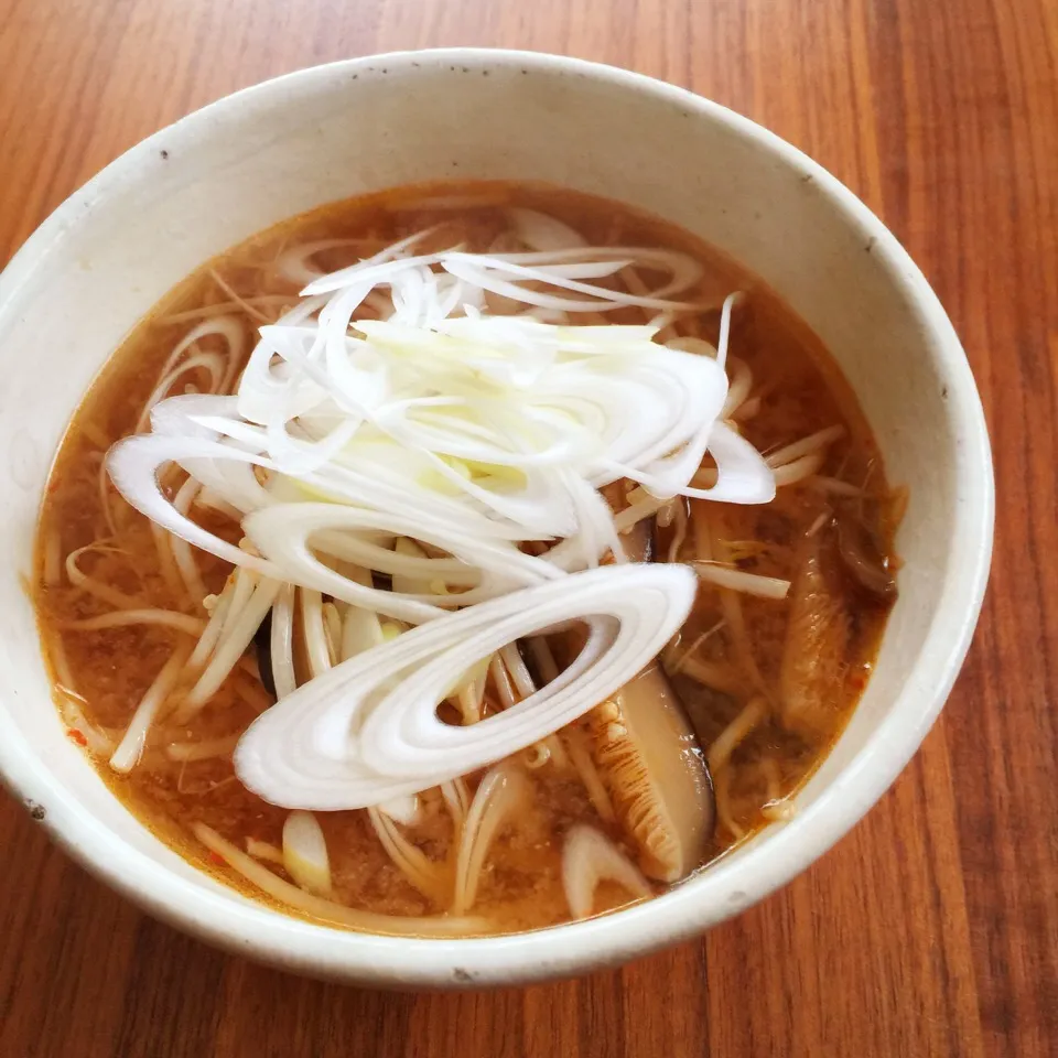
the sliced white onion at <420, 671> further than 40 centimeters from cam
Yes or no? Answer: no
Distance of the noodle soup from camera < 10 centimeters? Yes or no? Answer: no
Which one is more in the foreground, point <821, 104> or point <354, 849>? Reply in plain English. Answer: Point <354, 849>.
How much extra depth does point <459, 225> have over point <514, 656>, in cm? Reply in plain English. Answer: Looks like 4.5 centimeters.
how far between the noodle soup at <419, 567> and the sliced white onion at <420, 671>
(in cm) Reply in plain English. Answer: My estimate is 1.7 centimeters.
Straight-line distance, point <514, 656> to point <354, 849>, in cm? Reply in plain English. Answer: I get 3.6 centimeters.
